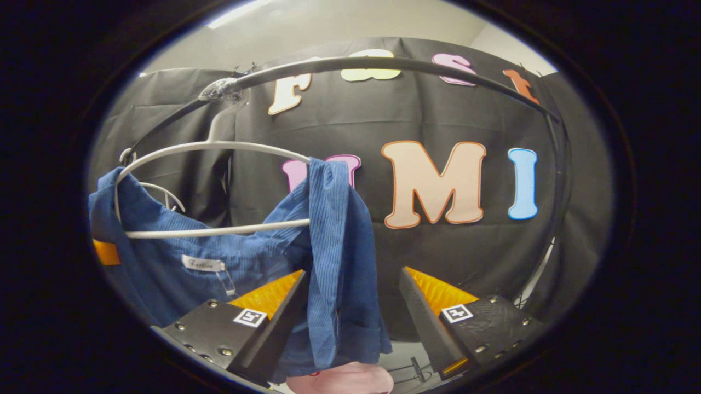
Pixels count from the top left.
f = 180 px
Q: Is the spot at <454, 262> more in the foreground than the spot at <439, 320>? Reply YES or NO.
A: NO
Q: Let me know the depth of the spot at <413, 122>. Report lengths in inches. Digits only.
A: 19.0
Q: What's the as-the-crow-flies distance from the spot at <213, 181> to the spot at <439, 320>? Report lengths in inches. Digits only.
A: 34.6
